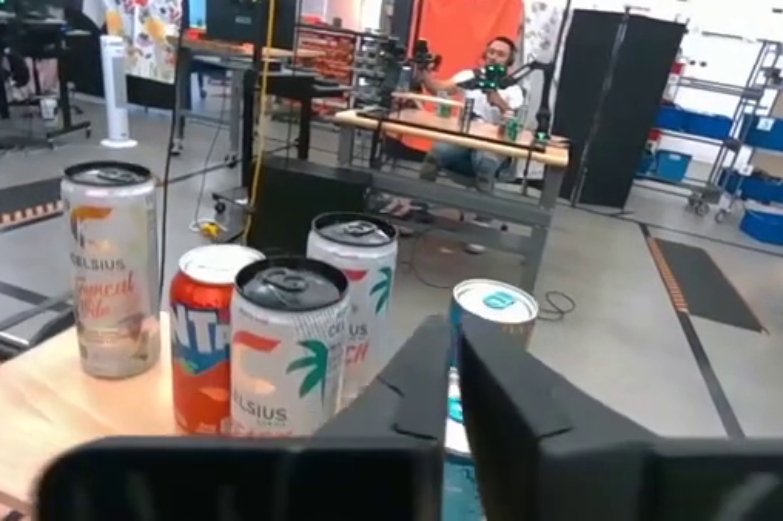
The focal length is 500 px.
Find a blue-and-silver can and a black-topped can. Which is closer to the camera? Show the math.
Blue-and-silver can: pixel (493, 310), depth ~ 29.2 cm
Black-topped can: pixel (292, 289), depth ~ 23.6 cm
Compare the depths: 23.6 < 29.2
Answer: black-topped can
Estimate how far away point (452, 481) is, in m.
0.22
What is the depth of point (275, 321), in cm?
21.9
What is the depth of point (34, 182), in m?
3.28
